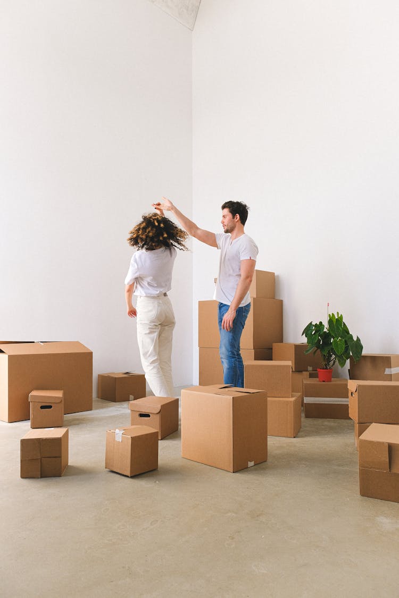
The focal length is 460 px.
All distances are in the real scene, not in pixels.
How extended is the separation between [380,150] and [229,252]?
166 centimetres

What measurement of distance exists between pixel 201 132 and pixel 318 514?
4403 millimetres

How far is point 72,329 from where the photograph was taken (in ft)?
12.9

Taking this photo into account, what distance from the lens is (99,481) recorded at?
70.6 inches

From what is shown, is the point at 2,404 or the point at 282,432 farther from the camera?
the point at 2,404

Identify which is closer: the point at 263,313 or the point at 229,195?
the point at 263,313

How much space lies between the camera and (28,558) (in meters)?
1.19

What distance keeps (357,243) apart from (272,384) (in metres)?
1.70

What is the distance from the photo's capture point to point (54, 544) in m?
1.27

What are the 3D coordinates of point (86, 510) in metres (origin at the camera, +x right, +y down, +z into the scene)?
(-0.37, 0.69, 1.50)

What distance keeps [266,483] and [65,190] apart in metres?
3.08

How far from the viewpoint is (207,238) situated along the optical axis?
9.55ft

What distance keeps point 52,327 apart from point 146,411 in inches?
67.0

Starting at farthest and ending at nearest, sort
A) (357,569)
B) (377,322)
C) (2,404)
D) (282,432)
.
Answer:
(377,322) → (2,404) → (282,432) → (357,569)

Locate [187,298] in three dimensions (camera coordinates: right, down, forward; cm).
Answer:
(-13, -1, 496)

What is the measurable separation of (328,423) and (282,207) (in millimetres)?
2105

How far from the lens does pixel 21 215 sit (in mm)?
3652

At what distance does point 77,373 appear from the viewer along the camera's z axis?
10.6 feet

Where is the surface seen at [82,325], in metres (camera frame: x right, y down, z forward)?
(-1.02, 0.23, 4.00)

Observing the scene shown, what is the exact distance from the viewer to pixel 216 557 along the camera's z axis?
1.20m

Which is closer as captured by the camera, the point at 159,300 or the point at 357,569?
the point at 357,569

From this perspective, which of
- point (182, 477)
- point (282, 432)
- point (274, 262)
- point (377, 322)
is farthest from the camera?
point (274, 262)

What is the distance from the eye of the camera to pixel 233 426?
1.86m
